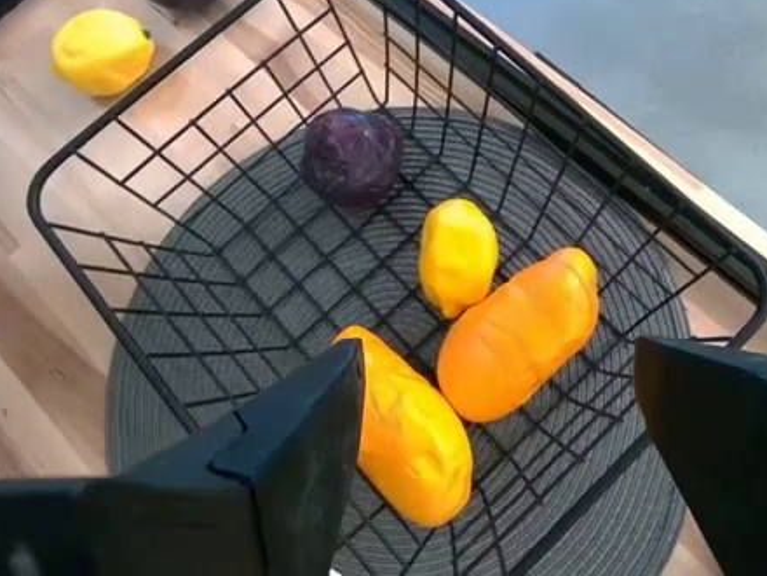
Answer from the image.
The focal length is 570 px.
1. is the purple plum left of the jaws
Yes
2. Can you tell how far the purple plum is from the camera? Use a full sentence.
The camera is separated from the purple plum by 342 millimetres.
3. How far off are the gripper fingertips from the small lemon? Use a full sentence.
The gap between the jaw tips and the small lemon is about 215 millimetres.
